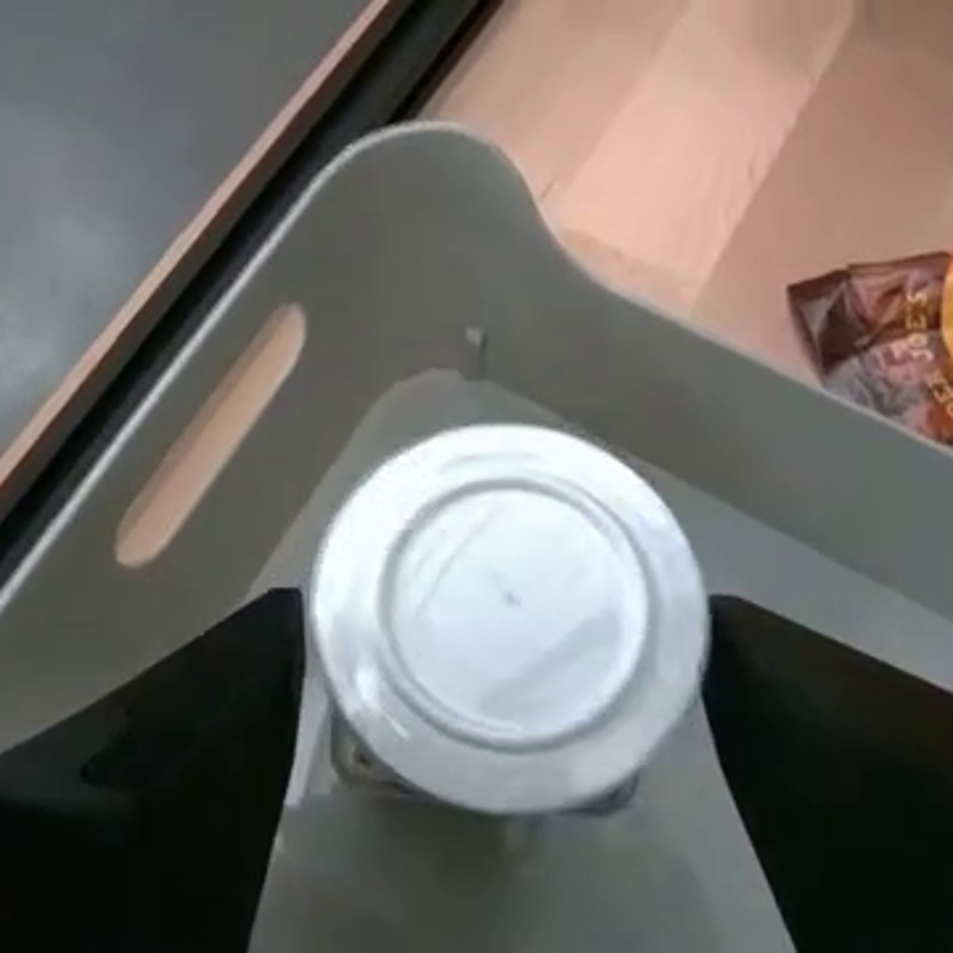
Input: For this image, determine the depth of the white-capped jar. I need it in meters. Tell me briefly.
Output: 0.097 m from the camera.
Input: What gripper opening do I need for the white-capped jar? I need it in meters. Tell me briefly.
Output: Just about 0.045 m.
